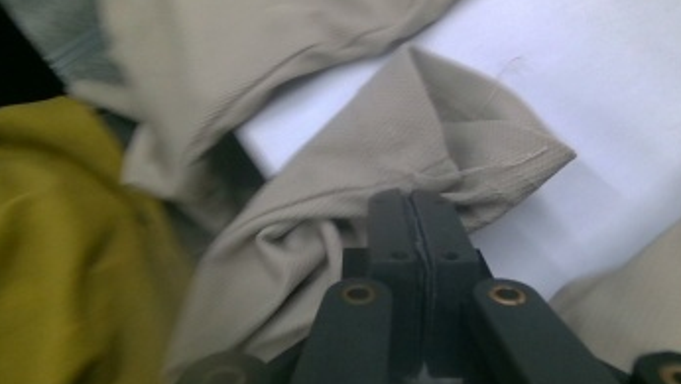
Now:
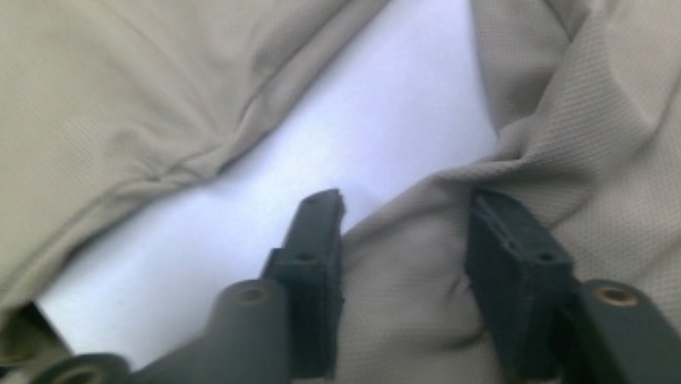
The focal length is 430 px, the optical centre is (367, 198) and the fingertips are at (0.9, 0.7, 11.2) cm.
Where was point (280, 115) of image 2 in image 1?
[443, 8]
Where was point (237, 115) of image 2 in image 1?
[407, 3]
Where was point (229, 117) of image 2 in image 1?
[401, 4]
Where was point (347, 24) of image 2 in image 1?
out of view
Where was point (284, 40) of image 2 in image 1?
out of view
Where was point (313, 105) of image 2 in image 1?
[474, 3]
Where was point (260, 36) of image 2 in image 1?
out of view
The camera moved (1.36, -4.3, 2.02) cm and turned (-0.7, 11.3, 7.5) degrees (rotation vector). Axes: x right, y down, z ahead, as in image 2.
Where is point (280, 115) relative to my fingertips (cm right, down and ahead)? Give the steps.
In image 1: (443, 8)
Lens distortion: small
Corrected for the turn = (443, 8) rotated by (0.7, -11.3, -7.5) degrees = (332, 1)
Parallax in y = 1 − 115 = -114 px
Pixels from centre = 1 − 198 = -197 px
Depth = (focal length × move down − pixels from centre × move ahead) / parallax = (430 × (-4.3) − (-197) × 2.02) / (-114) = (-1849 − (-397.94)) / (-114) = -1451.06 / (-114) = 12.7 cm
Right of the camera = (x − centre x) × depth / focal length = (280 − 367) × 12.7 / 430 = -2.6 cm
Down from the camera = (y − centre y) × depth / focal length = (115 − 198) × 12.7 / 430 = -2.5 cm
From the fingertips = (right, down, depth) − fingertips = (-2.6, -2.5, 12.7) − (0.9, 0.7, 11.2) = (-3.5, -3.2, 1.5) cm
Would the fingertips close on that exact spot? no
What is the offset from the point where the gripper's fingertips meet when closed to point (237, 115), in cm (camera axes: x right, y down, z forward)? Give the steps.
In image 1: (407, 3)
Lens distortion: small
Corrected for the turn = (407, 3) rotated by (0.7, -11.3, -7.5) degrees = (296, -3)
Parallax in y = -3 − 115 = -118 px
Pixels from centre = -3 − 198 = -201 px
Depth = (focal length × move down − pixels from centre × move ahead) / parallax = (430 × (-4.3) − (-201) × 2.02) / (-118) = (-1849 − (-406.02)) / (-118) = -1442.98 / (-118) = 12.2 cm
Right of the camera = (x − centre x) × depth / focal length = (237 − 367) × 12.2 / 430 = -3.7 cm
Down from the camera = (y − centre y) × depth / focal length = (115 − 198) × 12.2 / 430 = -2.4 cm
From the fingertips = (right, down, depth) − fingertips = (-3.7, -2.4, 12.2) − (0.9, 0.7, 11.2) = (-4.6, -3.1, 1.0) cm
Would the fingertips close on that exact spot? no
